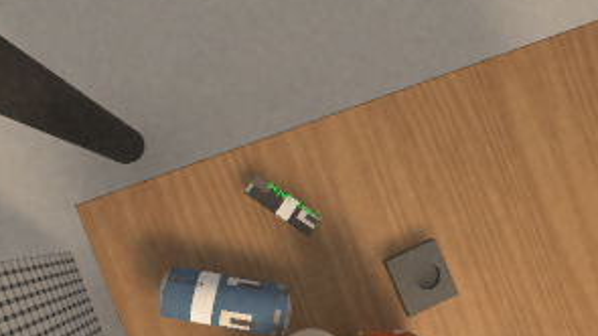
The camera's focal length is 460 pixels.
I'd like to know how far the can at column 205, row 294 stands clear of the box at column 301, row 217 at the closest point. ~6 centimeters
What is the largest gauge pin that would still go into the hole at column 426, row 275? ~3 centimeters
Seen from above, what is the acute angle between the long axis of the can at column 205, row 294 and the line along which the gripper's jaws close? ~11 deg
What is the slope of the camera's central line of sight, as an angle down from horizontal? ~82 deg
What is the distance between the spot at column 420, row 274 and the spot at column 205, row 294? ~24 centimeters
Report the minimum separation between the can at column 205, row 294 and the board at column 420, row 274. ~11 centimeters
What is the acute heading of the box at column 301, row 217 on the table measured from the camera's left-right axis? ~34 deg
